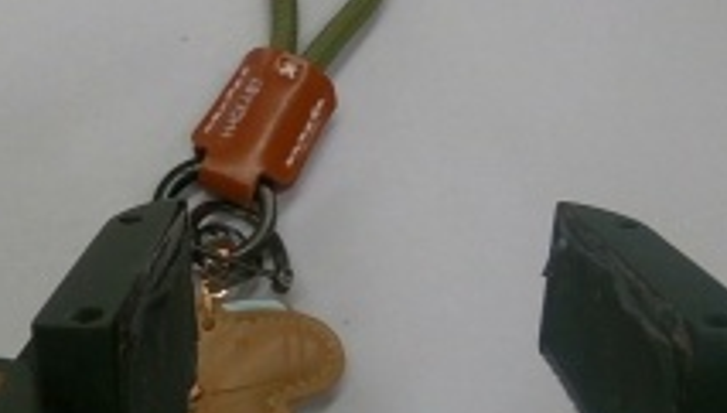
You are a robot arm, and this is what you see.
<question>How far away does the spot at (462, 407) sit from the point where this was shot? Tell me briefly.</question>
<answer>Around 6.3 inches.</answer>
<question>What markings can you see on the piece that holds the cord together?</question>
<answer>It has pale lettering, a small boxed emblem and lines of white stitching.</answer>
<question>Depth-wise, which is further back, the spot at (544, 93) or the spot at (39, 261)? Tell me briefly.</question>
<answer>That's the spot at (544, 93).</answer>
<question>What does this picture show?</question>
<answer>It shows a keychain with a cord and brown pieces on a pale surface, seen between two dark gripper fingers.</answer>
<question>If I'm looking through this camera, how far away is the brown leather tag at pixel (264, 121)? Tell me briefly.</question>
<answer>Estimated at 6.7 inches.</answer>
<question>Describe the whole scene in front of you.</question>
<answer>A keychain lies on a plain, pale surface, with a green cord, a reddish-brown sleeve, dark metal rings and a tan stitched piece at the bottom. My two dark gripper fingers are at the lower left and lower right, and the left one hides part of the keychain.</answer>
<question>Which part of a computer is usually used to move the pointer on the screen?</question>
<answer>A mouse or touchpad</answer>
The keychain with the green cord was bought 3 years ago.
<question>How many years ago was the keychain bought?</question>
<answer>3 years ago</answer>
